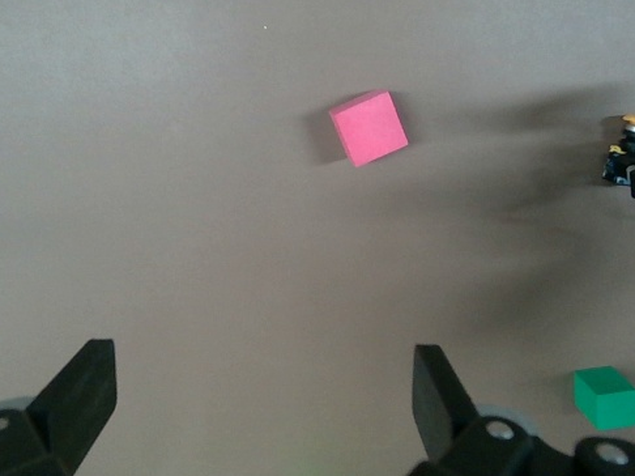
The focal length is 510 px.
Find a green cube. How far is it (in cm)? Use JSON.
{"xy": [604, 394], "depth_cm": 60.0}
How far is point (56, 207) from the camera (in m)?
0.586
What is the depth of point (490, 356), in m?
0.639
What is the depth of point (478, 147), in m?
0.582
